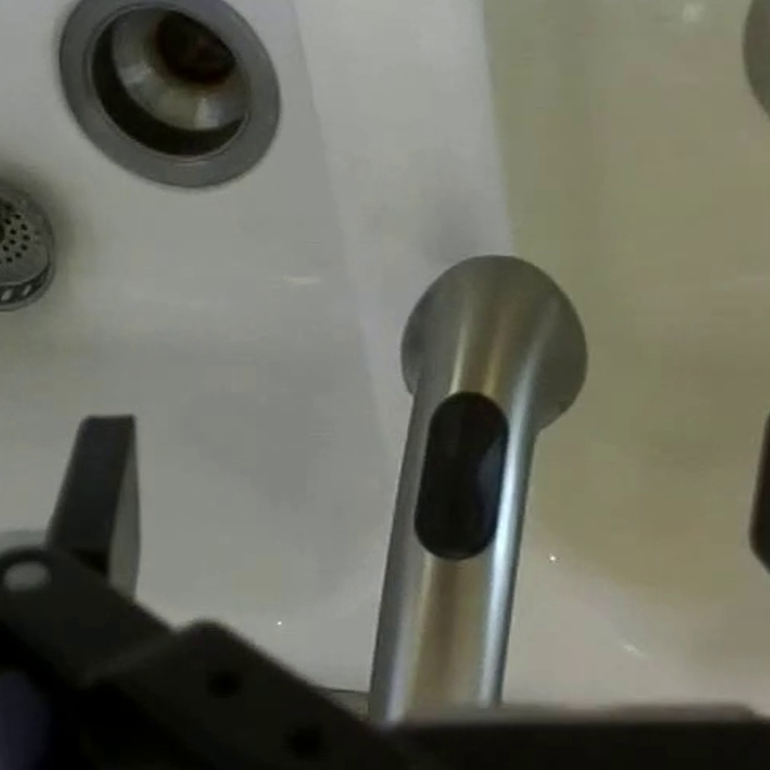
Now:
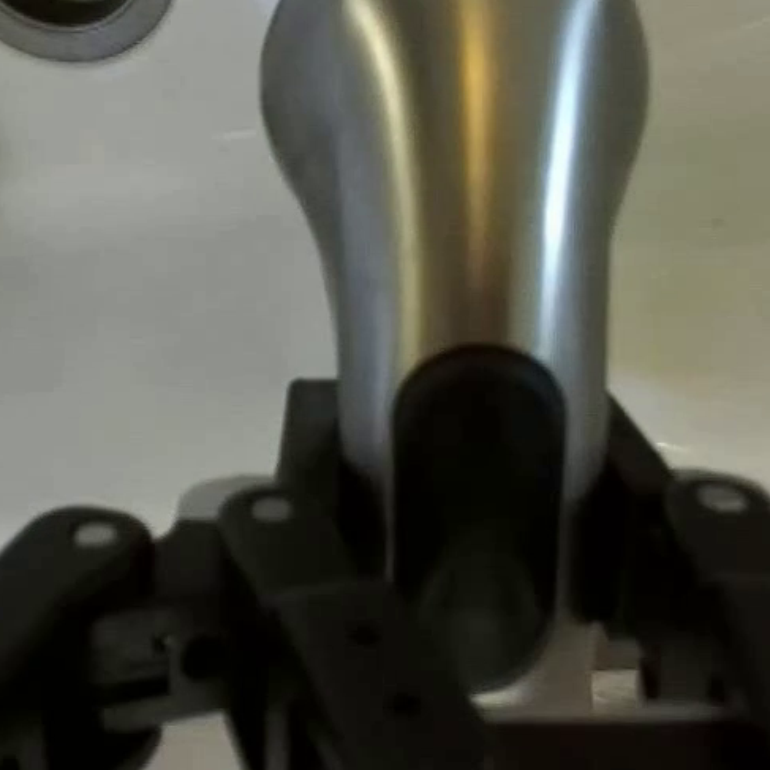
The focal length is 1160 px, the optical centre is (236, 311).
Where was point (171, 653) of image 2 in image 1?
on the gripper
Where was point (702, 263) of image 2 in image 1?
[687, 479]
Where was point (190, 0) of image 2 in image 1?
[279, 155]
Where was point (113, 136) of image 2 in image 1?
[192, 252]
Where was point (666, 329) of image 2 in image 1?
[645, 536]
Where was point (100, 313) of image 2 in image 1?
[157, 411]
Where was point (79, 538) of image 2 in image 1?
on the gripper
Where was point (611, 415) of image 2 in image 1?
on the gripper
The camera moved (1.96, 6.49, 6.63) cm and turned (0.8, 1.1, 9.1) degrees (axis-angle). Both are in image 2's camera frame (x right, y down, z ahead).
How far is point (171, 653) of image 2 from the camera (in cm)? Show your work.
In image 1: it moves with the camera, so can't triangulate
Depth ≈ 11.8 cm
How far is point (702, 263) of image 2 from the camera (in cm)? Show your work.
In image 1: (687, 479)
Lens distortion: small
Corrected for the turn = (687, 479) rotated by (-0.8, -1.1, -9.1) degrees = (684, 423)
Parallax in y = 423 − 263 = 160 px
Pixels from centre = 423 − 311 = 112 px
Depth = (focal length × move down − pixels from centre × move ahead) ÷ parallax = (1160 × 6.49 − 112 × 6.63) ÷ 160 = (7528.4 − 742.56) ÷ 160 = 6785.84 ÷ 160 = 42.4 cm
